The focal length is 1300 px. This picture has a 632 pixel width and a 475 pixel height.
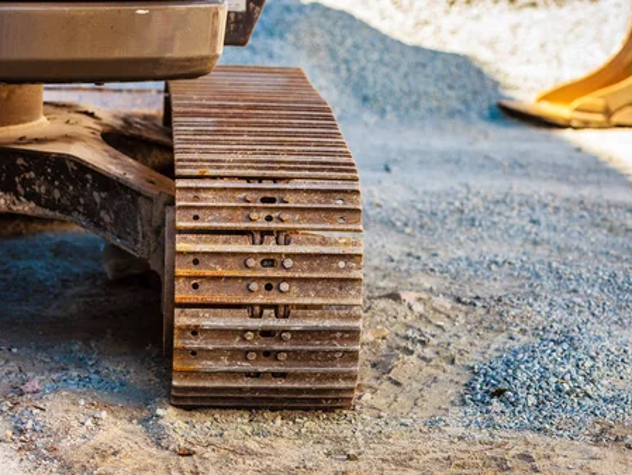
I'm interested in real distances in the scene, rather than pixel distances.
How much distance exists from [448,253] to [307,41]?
5.13 metres

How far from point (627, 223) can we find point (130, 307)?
261 cm

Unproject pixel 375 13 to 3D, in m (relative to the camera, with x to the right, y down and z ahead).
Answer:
(0.52, -1.97, 11.46)

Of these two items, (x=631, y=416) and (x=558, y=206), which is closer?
(x=631, y=416)

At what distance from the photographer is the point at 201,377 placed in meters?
3.28

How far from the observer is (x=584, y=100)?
8670 millimetres

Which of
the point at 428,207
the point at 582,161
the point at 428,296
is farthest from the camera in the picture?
the point at 582,161

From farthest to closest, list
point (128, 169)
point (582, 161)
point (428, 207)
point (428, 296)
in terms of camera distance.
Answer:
point (582, 161), point (428, 207), point (428, 296), point (128, 169)

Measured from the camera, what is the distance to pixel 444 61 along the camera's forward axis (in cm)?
1017

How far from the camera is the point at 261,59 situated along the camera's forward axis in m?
9.66

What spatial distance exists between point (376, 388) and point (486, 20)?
8.36m

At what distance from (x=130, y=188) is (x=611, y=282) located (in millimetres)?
2081

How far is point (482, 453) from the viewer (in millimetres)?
3138

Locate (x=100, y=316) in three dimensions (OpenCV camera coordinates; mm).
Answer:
(-710, 260, 4308)

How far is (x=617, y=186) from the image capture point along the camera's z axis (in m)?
6.85

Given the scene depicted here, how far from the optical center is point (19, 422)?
3232mm

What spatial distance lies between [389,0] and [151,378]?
28.4 ft

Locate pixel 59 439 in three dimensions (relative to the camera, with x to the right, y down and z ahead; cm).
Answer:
(-61, 48, 313)

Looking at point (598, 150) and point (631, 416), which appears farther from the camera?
point (598, 150)

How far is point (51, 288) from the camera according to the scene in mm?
4689

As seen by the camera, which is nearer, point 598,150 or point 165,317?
point 165,317

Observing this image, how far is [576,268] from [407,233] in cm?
90

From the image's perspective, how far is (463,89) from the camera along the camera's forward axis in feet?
31.8
